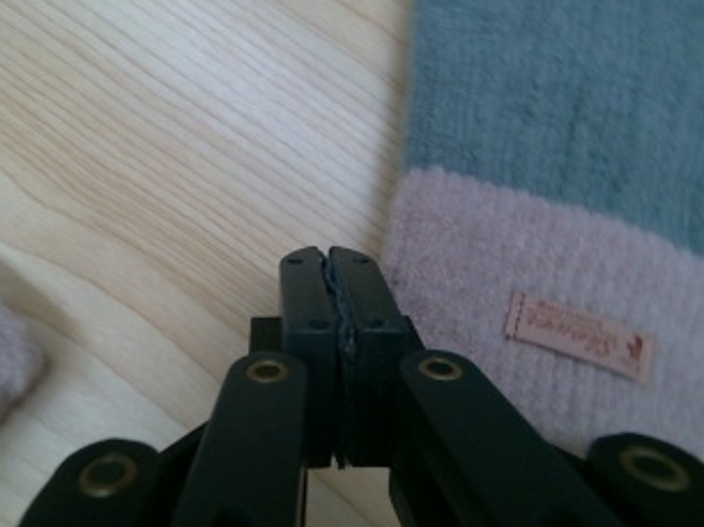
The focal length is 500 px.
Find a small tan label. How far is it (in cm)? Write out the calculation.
Position in the image: (548, 325)
Edge pixels: (510, 312), (650, 359)
Span in pixels = √((650 − 510)² + (359 − 312)²) = 148 px
True span ≈ 2.9 cm
Distance from the camera = focal length × true span / span in pixels = 500 × 2.9 / 148 = 9.8 cm
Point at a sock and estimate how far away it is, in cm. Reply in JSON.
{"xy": [583, 201], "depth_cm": 10.9}
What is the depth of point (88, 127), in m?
0.129
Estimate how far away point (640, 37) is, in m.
0.135
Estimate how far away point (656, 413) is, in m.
0.098
